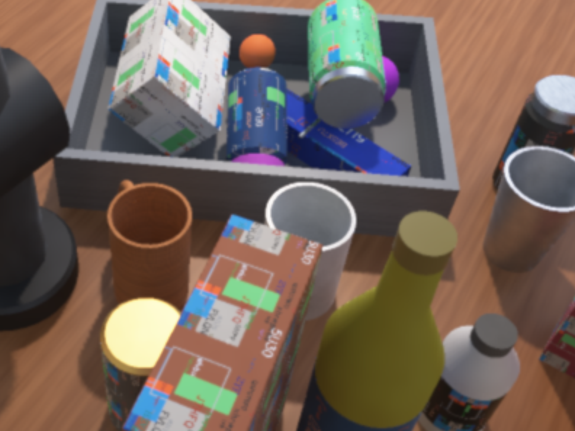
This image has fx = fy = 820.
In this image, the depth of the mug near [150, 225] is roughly 29.1 inches.
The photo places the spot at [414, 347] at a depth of 19.3 inches.
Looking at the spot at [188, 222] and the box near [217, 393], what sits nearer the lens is the box near [217, 393].
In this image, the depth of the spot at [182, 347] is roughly 18.1 inches.
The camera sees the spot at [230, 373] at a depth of 17.9 inches.
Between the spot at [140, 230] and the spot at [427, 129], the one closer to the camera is the spot at [140, 230].
